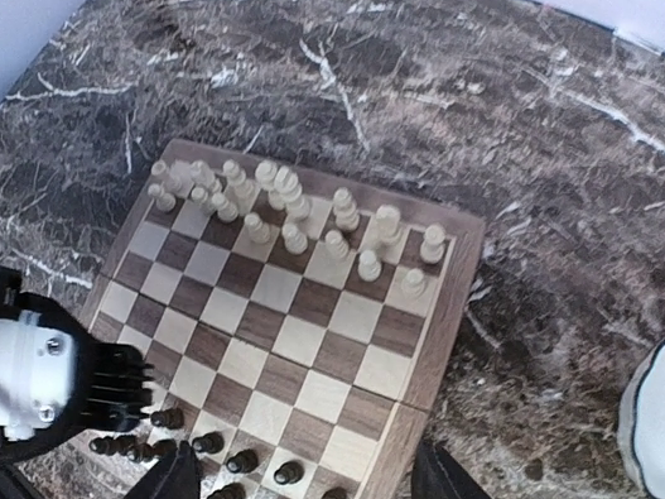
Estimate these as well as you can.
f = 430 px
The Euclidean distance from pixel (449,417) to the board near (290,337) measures 12.6 cm.
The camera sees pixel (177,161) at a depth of 36.9 cm.
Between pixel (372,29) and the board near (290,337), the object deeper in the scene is pixel (372,29).
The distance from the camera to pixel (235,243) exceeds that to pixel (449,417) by 4.5 cm.
